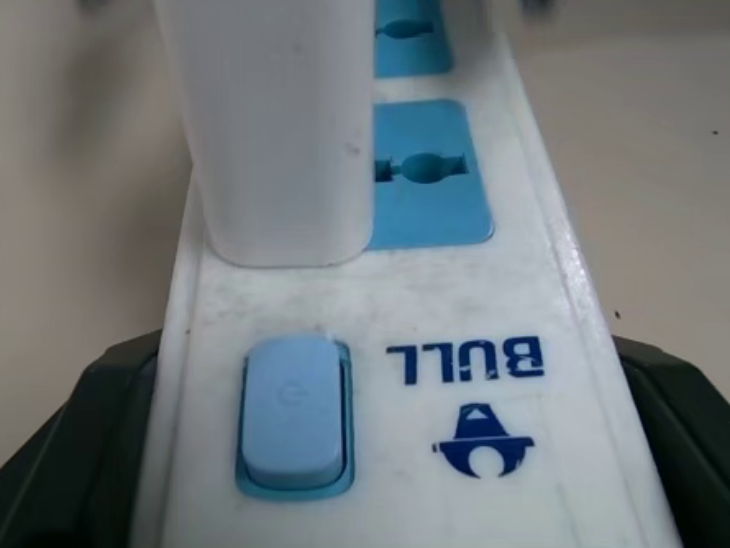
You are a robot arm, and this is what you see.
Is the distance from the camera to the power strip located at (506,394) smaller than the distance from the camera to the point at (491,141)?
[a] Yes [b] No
[a]

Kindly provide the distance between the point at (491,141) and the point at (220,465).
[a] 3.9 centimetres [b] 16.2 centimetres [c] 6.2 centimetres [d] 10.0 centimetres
[c]

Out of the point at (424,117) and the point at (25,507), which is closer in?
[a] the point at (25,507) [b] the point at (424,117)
[a]

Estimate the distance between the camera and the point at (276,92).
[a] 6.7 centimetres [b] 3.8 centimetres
[a]

